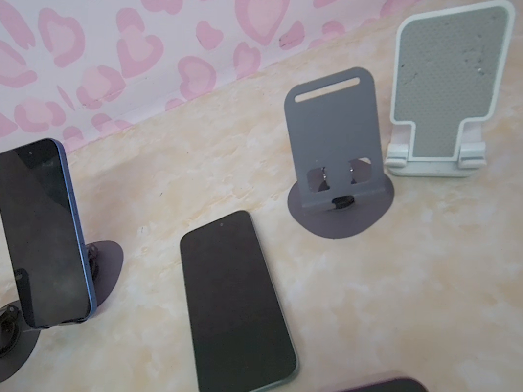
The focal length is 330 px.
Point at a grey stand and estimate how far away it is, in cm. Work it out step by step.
Position in the image: (331, 150)
Edges: (319, 78), (348, 237)
Apparent size = √((348 - 319)² + (237 - 78)²) = 162 px
Physical size ≈ 11.4 cm
Depth = focal length × physical size / apparent size = 330 × 11.4 / 162 = 23.2 cm
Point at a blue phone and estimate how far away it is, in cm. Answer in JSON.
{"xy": [41, 236], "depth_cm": 28.2}
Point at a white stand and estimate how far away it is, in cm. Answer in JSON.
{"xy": [451, 84], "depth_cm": 23.2}
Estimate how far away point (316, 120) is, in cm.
22.4
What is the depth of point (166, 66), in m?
0.476
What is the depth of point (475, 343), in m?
0.192
